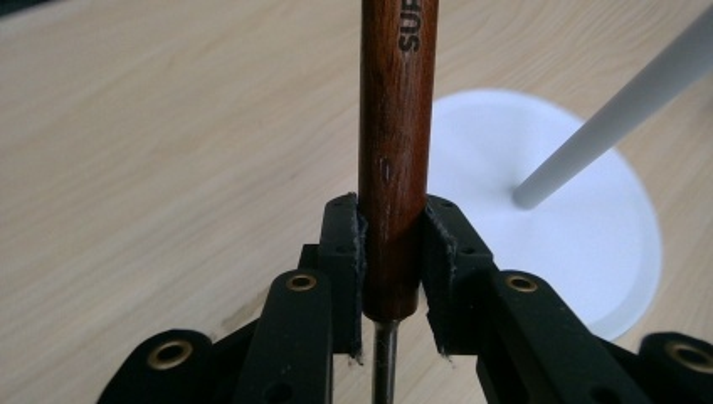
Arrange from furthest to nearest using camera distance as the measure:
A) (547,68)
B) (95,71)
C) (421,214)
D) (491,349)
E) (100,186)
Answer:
(547,68) > (95,71) > (100,186) > (421,214) > (491,349)

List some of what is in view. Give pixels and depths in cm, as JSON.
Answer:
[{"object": "thin metal shaft", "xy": [384, 361], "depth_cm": 10.3}]

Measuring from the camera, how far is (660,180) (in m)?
0.31

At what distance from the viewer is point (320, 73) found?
316 millimetres

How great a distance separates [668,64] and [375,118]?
0.15m

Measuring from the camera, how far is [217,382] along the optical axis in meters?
0.06

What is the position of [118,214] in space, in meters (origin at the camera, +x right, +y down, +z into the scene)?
(-0.157, 0.008, 0.239)

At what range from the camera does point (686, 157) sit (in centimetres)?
33.0

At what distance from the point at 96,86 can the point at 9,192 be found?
9.8 cm

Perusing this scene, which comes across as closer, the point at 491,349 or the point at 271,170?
the point at 491,349

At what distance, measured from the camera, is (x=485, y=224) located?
261 millimetres

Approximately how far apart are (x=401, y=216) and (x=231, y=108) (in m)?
0.24

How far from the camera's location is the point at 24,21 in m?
0.30

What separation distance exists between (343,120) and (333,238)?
0.747ft

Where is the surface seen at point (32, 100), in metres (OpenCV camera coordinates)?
(-0.241, -0.076, 0.269)

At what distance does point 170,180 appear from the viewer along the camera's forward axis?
25.5 cm

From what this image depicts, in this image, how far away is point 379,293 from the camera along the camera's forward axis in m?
0.10

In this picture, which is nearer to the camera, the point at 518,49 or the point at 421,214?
the point at 421,214
